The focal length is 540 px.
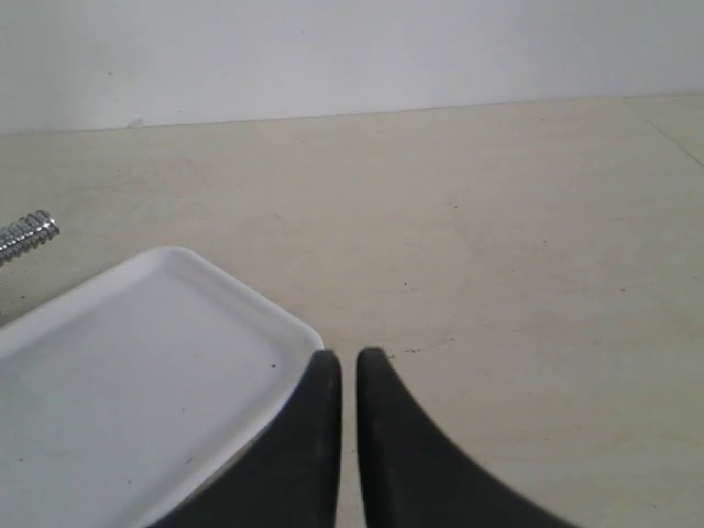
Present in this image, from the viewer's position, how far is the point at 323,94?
0.69m

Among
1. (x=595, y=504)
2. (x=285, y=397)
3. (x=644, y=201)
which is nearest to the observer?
(x=595, y=504)

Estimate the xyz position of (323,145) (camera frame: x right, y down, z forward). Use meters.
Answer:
(-0.031, -0.111, 0.638)

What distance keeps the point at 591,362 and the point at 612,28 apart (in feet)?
1.56

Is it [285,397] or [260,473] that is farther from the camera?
[285,397]

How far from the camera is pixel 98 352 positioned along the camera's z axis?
376 millimetres

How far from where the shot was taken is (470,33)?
64.9 centimetres

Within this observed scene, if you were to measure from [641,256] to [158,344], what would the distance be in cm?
38.2

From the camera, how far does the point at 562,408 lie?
32.8 cm

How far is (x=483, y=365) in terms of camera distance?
356mm

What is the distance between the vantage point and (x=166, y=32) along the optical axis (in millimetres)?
629

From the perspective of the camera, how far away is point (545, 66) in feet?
2.23

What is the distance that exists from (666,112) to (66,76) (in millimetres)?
735

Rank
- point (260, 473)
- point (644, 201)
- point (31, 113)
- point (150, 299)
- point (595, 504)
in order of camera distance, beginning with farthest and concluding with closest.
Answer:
point (31, 113) > point (644, 201) > point (150, 299) > point (595, 504) > point (260, 473)

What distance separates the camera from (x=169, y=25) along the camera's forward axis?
62.4 cm

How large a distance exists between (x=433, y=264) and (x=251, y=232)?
0.17 m

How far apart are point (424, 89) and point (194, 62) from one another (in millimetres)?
284

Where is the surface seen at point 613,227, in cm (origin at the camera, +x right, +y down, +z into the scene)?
(23.2, -1.2, 48.2)

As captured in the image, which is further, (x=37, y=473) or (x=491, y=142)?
(x=491, y=142)

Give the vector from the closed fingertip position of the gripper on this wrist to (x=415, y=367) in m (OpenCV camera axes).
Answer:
(0.041, 0.050, 0.235)

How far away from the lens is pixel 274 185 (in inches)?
22.20

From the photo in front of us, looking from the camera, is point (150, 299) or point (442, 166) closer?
point (150, 299)

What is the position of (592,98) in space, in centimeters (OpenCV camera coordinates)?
(32.1, -18.8, 72.6)

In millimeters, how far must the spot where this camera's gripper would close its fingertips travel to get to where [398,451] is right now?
44

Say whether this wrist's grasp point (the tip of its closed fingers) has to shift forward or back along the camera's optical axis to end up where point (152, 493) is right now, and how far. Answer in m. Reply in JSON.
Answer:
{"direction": "forward", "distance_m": 0.172}

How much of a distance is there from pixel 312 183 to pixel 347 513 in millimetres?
347

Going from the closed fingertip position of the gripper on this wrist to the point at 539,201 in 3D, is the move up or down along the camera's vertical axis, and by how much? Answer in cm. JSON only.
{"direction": "up", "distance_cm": 7.0}
